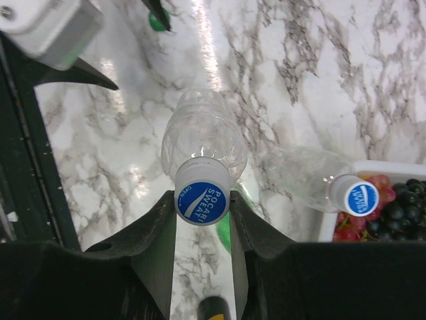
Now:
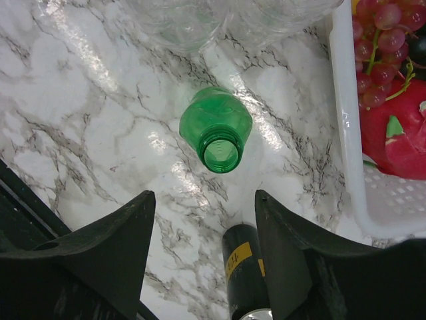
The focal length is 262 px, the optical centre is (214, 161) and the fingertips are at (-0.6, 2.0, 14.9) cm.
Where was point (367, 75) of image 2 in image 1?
[339, 230]
